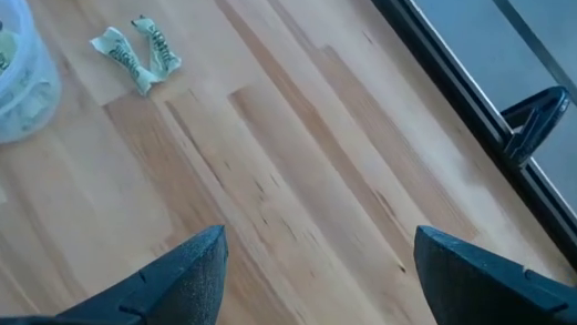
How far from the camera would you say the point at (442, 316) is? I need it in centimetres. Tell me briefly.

Approximately 8.9 cm.

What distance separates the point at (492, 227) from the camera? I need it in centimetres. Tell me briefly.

That's 33.3 cm.

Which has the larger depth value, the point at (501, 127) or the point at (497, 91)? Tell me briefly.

The point at (497, 91) lies farther out.

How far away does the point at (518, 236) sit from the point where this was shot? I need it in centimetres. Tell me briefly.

The point at (518, 236) sits about 33.7 cm away.

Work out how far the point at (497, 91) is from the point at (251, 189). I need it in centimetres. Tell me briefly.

About 151.4 cm apart.

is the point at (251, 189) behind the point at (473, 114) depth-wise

No

